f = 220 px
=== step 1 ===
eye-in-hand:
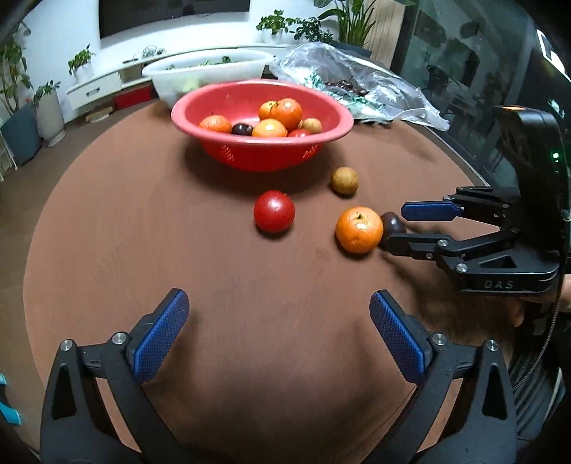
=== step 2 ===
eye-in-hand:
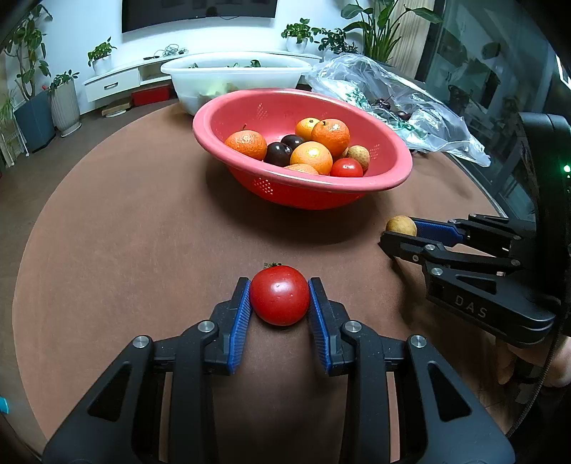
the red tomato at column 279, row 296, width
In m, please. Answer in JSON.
{"result_m": 0.031}
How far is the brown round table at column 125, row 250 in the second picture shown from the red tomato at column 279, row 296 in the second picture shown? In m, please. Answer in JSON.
{"result_m": 0.122}
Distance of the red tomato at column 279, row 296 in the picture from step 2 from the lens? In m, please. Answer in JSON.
{"result_m": 0.101}
